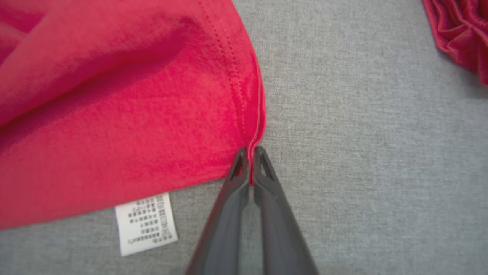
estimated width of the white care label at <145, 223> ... 2.7 cm
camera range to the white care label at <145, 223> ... 8.9 cm
